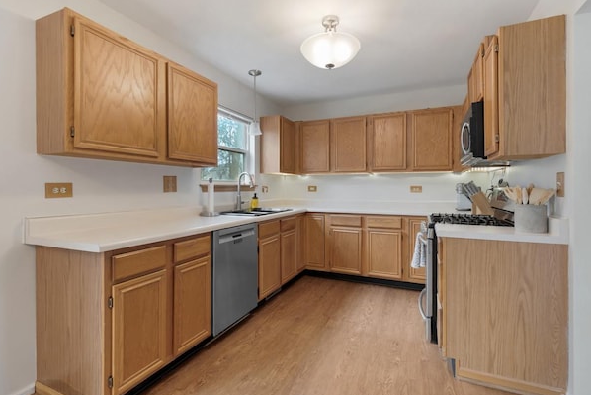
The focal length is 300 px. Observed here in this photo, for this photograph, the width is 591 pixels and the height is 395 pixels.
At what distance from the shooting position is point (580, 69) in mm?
1471

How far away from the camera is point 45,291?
1.63m

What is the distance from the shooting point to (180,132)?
2243 millimetres

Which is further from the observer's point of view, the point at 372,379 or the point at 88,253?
the point at 372,379

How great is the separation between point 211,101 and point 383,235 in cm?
236

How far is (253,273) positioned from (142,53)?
74.2 inches

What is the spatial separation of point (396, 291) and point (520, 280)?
1.80 meters

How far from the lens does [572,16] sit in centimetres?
149

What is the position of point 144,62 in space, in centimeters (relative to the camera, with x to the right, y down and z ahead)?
(-101, -90, 196)

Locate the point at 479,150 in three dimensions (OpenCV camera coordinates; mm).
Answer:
(1257, -318, 2010)

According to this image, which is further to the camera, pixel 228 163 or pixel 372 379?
pixel 228 163

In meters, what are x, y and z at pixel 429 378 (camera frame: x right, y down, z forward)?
(0.82, 1.10, 1.82)

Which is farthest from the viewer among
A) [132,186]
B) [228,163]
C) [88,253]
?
[228,163]

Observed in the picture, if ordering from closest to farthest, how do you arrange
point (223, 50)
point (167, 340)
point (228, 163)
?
1. point (167, 340)
2. point (223, 50)
3. point (228, 163)

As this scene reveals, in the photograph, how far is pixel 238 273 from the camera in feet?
8.00

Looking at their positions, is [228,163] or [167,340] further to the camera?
[228,163]

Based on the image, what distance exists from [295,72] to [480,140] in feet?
6.54

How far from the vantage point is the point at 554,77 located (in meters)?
1.57

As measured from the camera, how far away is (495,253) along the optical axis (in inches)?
67.6

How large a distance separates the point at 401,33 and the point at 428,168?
1.73 m

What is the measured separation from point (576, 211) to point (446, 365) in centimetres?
120

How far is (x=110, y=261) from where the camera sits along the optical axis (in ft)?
4.73

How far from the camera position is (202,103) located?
8.06ft
